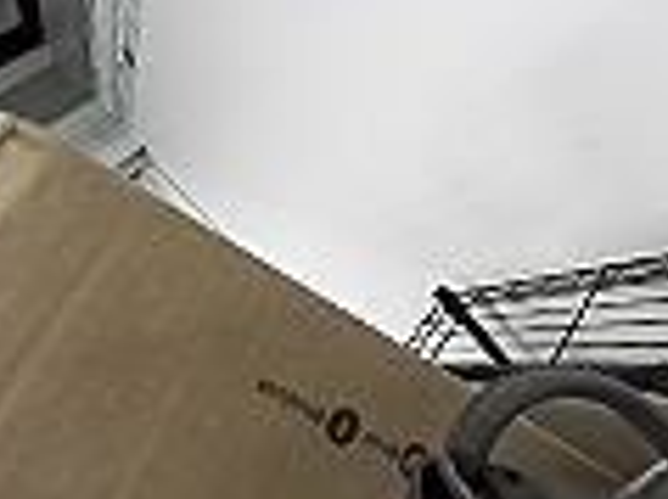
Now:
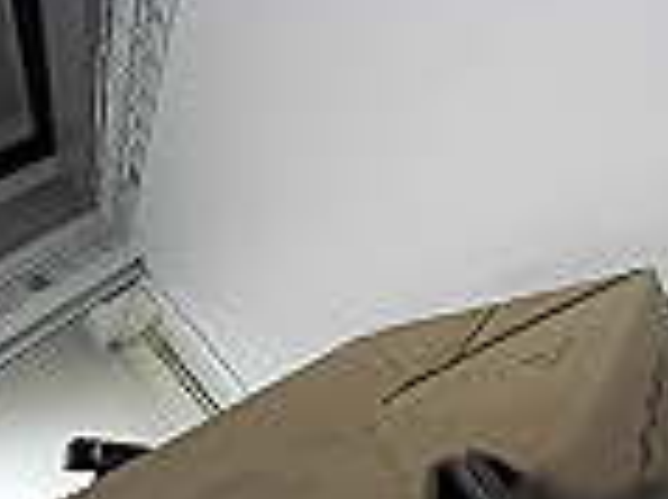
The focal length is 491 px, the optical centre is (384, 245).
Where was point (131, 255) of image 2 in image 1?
[137, 142]
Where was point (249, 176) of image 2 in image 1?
[246, 40]
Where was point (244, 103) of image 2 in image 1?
out of view
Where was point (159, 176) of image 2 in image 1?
[154, 55]
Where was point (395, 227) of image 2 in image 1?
[390, 73]
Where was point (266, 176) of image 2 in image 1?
[263, 37]
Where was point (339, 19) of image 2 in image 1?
out of view
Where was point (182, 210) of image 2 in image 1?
[181, 88]
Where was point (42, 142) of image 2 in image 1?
[29, 32]
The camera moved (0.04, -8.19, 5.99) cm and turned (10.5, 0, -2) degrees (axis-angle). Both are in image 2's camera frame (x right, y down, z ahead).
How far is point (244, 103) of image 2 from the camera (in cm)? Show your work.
Match in image 1: out of view, so can't triangulate
Depth by eye ≈ 69.9 cm
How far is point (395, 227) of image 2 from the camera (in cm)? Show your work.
Match in image 1: (390, 73)
Lens distortion: small
Corrected for the turn = (390, 73) rotated by (-10.5, 0, 2) degrees = (394, 169)
Shift in y = 169 - 227 = -58 px
Pixels from centre = 169 - 245 = -76 px
Depth = (focal length * move down - pixels from centre * move ahead) / shift = (491 * (-8.19) - (-76) * 5.99) / (-58) = (-4021.29 - (-455.24)) / (-58) = -3566.05 / (-58) = 61.5 cm
